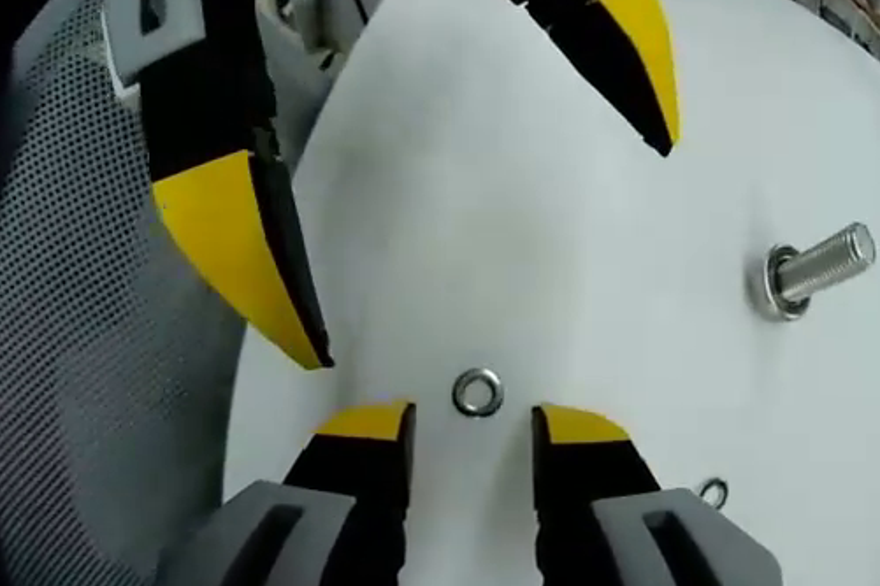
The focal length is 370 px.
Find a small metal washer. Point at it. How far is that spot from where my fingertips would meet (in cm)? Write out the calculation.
Where the fingertips would meet: pixel (468, 416), depth ≈ 12.5 cm
Small metal washer: pixel (476, 376), depth ≈ 13.5 cm
Ahead = object depth - fingertip depth = 13.5 - 12.5 = 1.0 cm
Right of the fingertips ≈ 0.3 cm
Down from the fingertips ≈ -1.3 cm
Straight-line distance = sqrt(ahead^2 + right^2 + down^2) = sqrt(1.0^2 + 0.3^2 + (-1.3)^2) = 1.7 cm
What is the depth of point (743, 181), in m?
0.155
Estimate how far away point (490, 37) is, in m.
0.200
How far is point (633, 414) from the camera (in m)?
0.124
